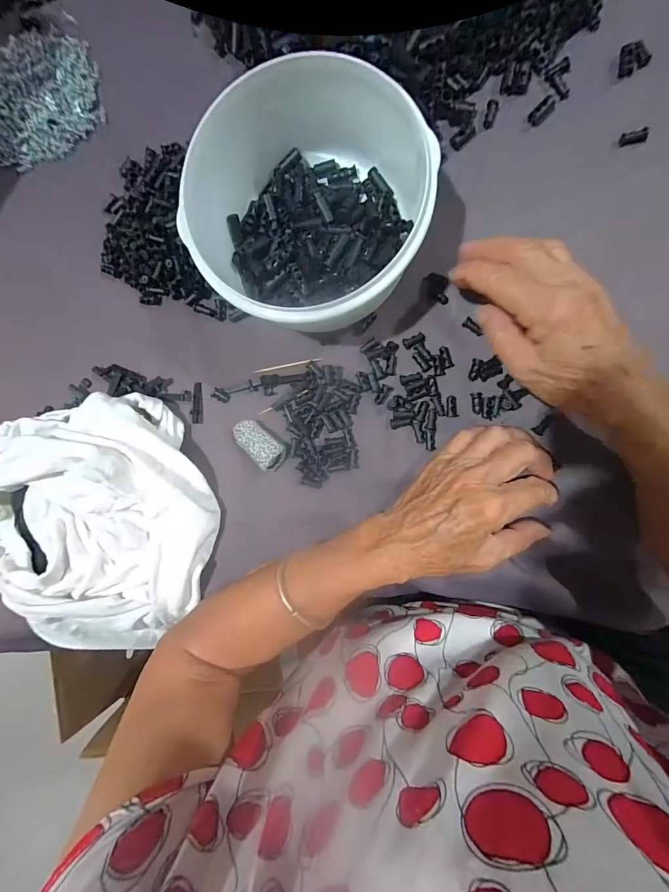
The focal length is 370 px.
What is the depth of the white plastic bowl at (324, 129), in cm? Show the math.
Opposite edges: (312, 52), (312, 333)
Real size: about 20.2 cm
Size in pixels = 333 - 52 = 281 px
Depth = focal length * real size / size in pixels = 370 * 20.2 / 281 = 26.6 cm
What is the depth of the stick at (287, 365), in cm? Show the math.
Opposite edges: (253, 374), (322, 359)
Real size: about 5.9 cm
Size in pixels = sqrt((322 - 253)^2 + (374 - 359)^2) = 71 px
Depth = focal length * real size / size in pixels = 370 * 5.9 / 71 = 30.7 cm
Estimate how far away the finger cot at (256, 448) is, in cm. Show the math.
Opposite edges: (238, 422), (280, 464)
Real size: about 5.0 cm
Size in pixels = sqrt((280 - 238)^2 + (464 - 422)^2) = 59 px
Depth = focal length * real size / size in pixels = 370 * 5.0 / 59 = 31.4 cm
